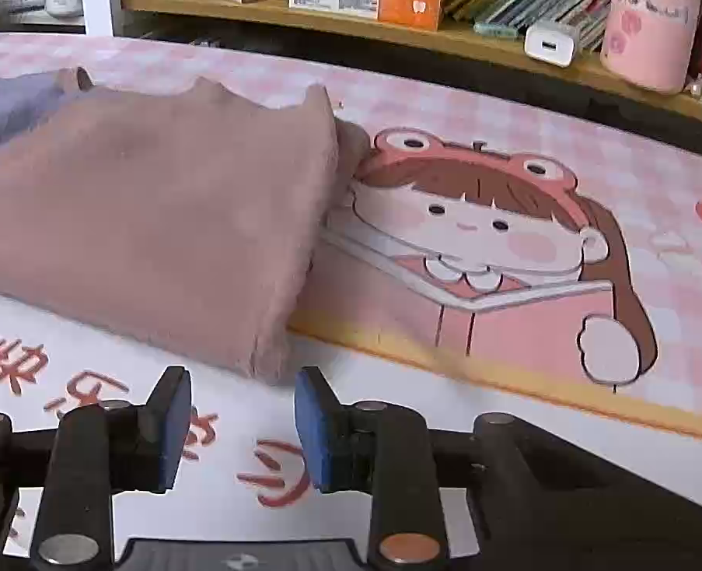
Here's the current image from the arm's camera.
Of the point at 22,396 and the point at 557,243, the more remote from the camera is the point at 557,243.
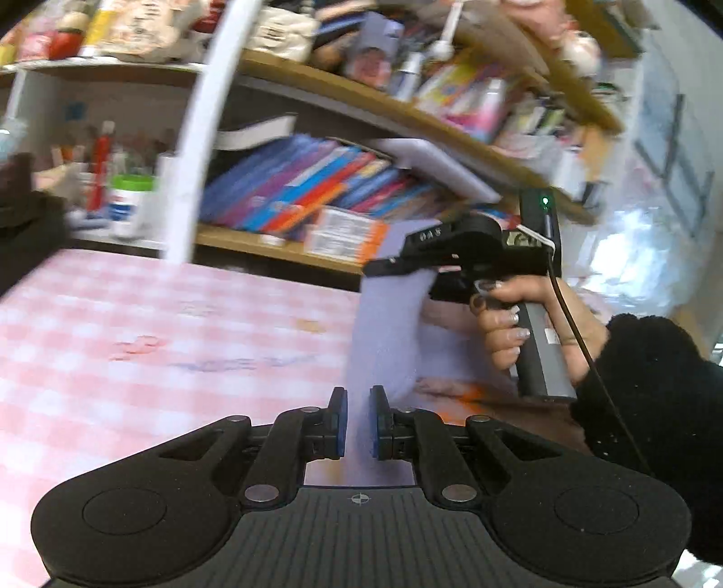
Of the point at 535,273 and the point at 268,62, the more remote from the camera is the point at 268,62.
